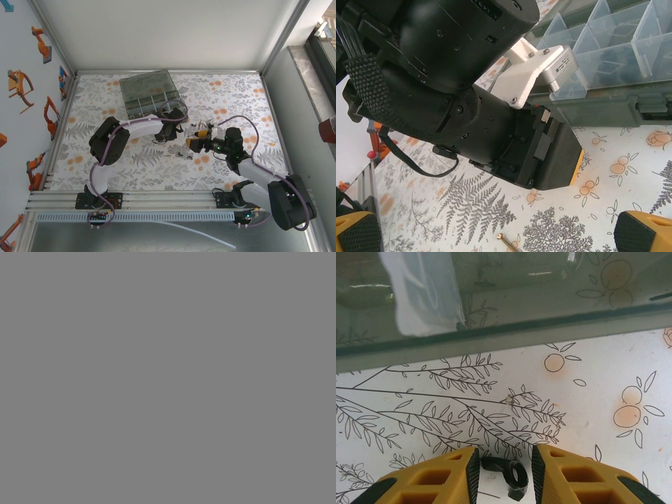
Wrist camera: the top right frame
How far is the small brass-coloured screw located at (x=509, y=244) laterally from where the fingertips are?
Best guess: 1.3 centimeters right.
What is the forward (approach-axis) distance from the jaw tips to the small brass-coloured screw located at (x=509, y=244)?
10.4 centimeters ahead.
